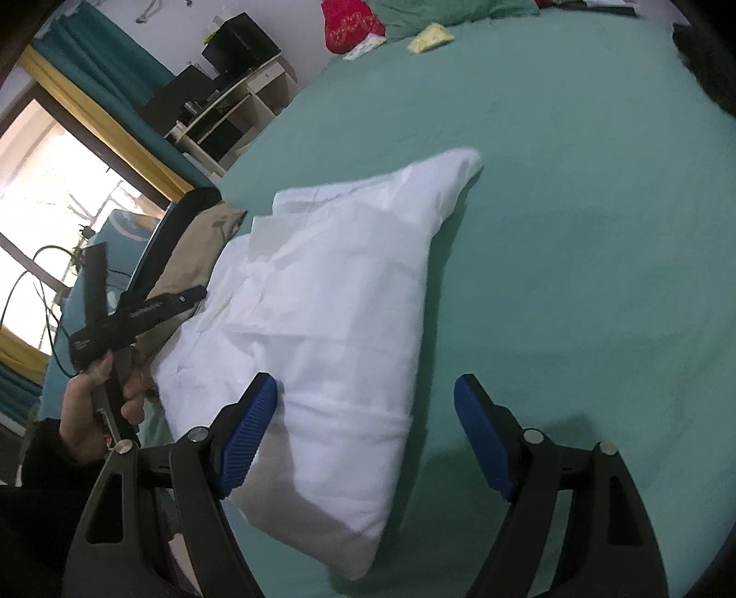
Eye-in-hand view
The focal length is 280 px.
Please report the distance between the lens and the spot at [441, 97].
From the viewpoint of this photo, the spot at [441, 97] is 28.5 centimetres away.

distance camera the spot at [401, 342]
The estimated depth of the spot at [401, 342] from the camera is 13.0 centimetres.

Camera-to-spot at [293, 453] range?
The spot at [293, 453] sits 11.1 centimetres from the camera.

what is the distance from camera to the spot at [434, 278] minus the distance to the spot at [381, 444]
Measured from the camera, the spot at [434, 278] sits behind the spot at [381, 444] by 6.1 centimetres.

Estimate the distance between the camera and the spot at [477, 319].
The camera sees the spot at [477, 319] at a depth of 14.5 centimetres.

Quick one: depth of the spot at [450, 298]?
The depth of the spot at [450, 298] is 16.0 centimetres.

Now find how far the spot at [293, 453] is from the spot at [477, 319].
The spot at [477, 319] and the spot at [293, 453] sit about 11.5 centimetres from each other.

